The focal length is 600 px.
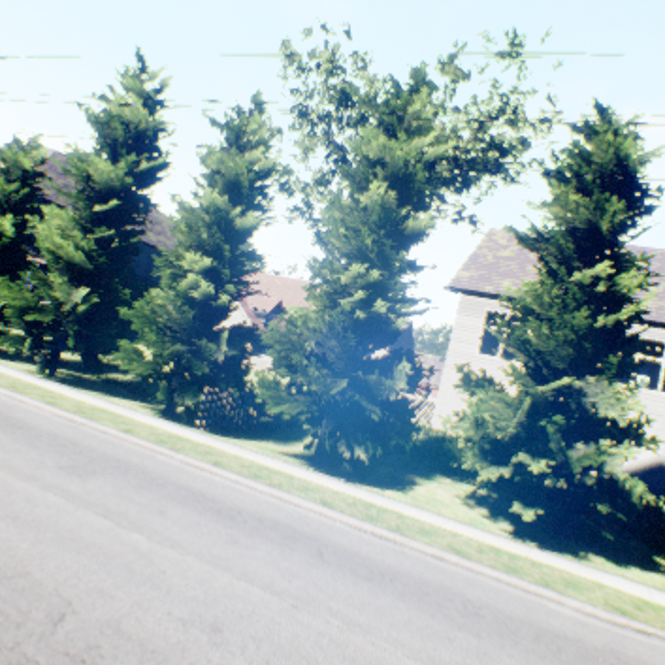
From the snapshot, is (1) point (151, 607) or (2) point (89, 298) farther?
(2) point (89, 298)

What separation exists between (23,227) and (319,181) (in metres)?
17.4

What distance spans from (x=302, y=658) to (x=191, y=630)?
41.4 inches

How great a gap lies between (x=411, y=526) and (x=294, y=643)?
6.38 m

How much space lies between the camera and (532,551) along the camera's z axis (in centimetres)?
1271

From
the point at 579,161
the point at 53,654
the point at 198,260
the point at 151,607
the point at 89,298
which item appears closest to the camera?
the point at 53,654

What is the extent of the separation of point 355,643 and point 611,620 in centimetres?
525

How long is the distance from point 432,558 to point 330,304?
7456 mm

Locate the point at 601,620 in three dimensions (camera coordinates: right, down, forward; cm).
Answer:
(411, 435, 951)

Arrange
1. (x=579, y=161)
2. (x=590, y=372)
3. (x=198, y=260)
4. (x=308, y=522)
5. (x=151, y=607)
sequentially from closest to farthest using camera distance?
(x=151, y=607) < (x=308, y=522) < (x=590, y=372) < (x=579, y=161) < (x=198, y=260)

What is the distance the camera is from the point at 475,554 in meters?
11.1

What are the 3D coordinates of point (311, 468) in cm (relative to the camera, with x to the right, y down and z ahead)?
(-55, 358, 1655)

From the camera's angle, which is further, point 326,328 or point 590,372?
point 326,328

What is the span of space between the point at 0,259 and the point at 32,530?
810 inches

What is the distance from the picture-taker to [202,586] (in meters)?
6.79

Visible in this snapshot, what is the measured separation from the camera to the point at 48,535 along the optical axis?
7.08m

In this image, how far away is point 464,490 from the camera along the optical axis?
15.9 meters

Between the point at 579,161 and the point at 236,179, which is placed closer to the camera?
the point at 579,161

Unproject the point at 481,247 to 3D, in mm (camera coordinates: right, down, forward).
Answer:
(7310, -4262, 29297)

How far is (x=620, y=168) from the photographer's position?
46.7 ft

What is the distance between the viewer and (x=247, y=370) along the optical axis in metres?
19.8

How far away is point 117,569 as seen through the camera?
6.65 metres

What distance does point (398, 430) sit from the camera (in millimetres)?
16370
